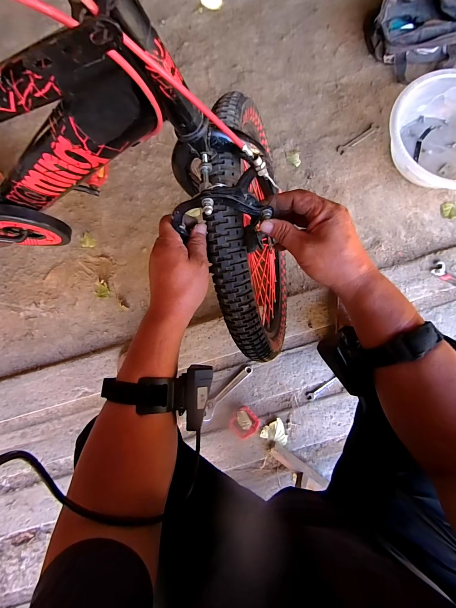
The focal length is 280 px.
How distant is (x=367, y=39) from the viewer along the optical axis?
0.890m

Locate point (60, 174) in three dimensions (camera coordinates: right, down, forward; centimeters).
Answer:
(-23.6, -18.2, 39.2)

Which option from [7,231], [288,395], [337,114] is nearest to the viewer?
[7,231]

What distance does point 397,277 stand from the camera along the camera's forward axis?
0.785 m

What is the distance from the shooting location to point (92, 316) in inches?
32.86

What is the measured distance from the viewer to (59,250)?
2.752ft

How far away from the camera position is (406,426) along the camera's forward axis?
11.01 inches

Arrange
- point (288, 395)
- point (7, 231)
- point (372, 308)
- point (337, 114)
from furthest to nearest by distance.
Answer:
1. point (337, 114)
2. point (288, 395)
3. point (7, 231)
4. point (372, 308)

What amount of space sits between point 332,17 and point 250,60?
0.295 metres

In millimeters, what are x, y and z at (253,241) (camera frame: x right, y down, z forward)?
(32, -79, 350)

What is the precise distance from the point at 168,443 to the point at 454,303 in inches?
33.87

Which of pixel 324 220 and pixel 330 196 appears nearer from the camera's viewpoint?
pixel 324 220

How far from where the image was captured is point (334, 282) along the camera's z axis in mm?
294

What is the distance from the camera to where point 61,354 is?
82.3 centimetres

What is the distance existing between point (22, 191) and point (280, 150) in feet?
2.304

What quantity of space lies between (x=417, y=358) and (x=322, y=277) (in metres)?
0.117

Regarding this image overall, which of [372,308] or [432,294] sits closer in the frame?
[372,308]

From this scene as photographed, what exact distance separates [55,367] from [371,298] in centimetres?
85.1

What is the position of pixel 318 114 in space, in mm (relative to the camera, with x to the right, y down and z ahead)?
(285, -595, 874)

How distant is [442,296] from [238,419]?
0.663 m

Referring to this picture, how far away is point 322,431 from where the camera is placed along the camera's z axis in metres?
0.766

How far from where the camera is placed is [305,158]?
0.859 m
